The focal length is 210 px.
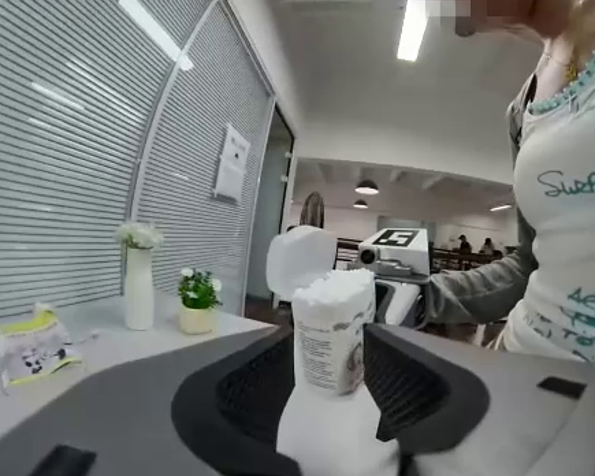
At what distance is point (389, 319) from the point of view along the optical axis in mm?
141

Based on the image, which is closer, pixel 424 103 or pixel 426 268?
pixel 426 268

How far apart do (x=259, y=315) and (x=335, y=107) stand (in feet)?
10.495

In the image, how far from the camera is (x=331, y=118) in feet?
9.203

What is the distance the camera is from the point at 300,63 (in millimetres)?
2238

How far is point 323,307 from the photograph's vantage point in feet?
0.341

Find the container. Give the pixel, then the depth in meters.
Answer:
[333,335], 0.105 meters

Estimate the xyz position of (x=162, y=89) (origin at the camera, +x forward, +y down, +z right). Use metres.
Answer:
(0.747, -0.662, -0.654)

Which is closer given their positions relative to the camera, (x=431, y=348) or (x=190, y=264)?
(x=431, y=348)

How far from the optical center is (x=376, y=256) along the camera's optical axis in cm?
23.6

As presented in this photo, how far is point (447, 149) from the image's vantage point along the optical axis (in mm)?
2389

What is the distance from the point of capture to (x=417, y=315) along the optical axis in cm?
19.4

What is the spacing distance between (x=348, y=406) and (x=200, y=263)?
1211 millimetres

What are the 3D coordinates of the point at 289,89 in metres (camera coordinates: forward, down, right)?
(2.133, -1.777, -0.148)

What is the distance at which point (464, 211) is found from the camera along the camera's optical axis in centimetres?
366.1

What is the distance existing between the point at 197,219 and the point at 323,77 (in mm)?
3142

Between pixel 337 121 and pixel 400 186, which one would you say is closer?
pixel 337 121

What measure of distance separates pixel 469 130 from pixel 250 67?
3196mm
